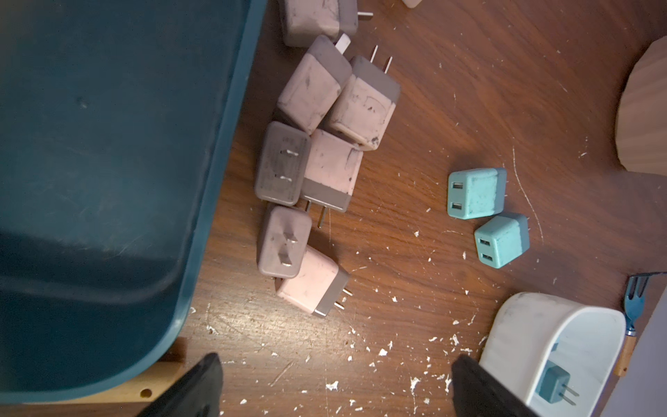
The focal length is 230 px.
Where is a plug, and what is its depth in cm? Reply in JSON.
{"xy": [313, 290], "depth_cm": 17.7}
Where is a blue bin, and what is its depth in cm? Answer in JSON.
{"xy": [123, 79], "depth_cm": 13.7}
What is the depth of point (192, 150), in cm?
15.5
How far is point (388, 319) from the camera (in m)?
0.24
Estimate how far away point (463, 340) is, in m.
0.29
